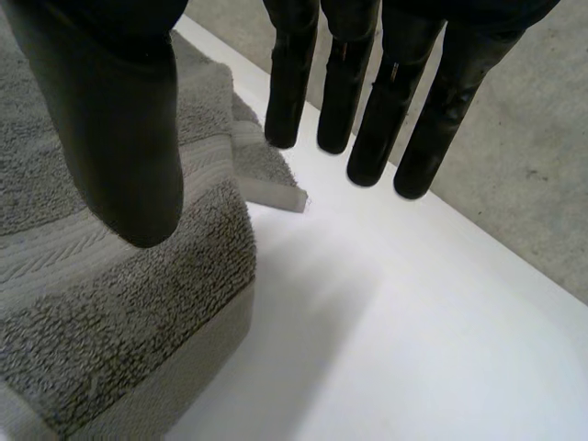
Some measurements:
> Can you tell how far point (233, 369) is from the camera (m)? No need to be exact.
The depth is 0.16 m.
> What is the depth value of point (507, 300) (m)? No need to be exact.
That's 0.37 m.
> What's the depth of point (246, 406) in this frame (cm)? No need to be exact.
It's roughly 15 cm from the lens.
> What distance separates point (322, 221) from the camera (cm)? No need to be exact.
Maybe 30 cm.
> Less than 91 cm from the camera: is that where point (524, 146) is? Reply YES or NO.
YES
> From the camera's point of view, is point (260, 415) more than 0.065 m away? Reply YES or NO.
YES
